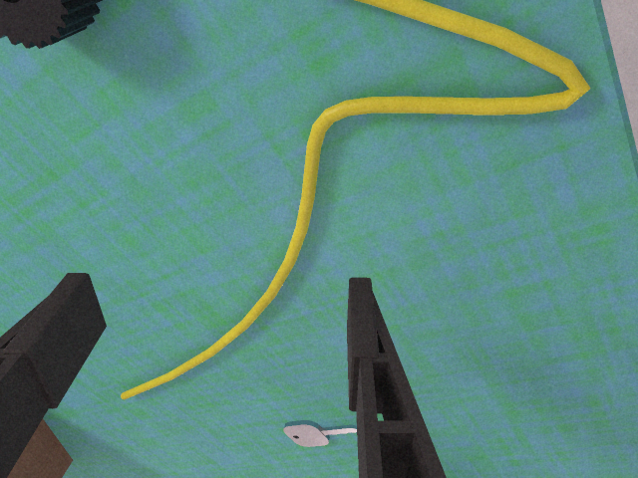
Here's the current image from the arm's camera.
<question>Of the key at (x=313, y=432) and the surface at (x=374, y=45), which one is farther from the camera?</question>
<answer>the key at (x=313, y=432)</answer>
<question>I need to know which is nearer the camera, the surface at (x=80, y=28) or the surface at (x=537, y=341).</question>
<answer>the surface at (x=80, y=28)</answer>
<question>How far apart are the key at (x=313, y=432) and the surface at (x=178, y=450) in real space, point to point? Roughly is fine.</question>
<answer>approximately 13 cm</answer>
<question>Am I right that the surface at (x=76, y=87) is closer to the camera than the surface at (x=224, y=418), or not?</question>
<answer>yes</answer>
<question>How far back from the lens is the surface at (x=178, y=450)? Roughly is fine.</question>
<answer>approximately 36 cm</answer>
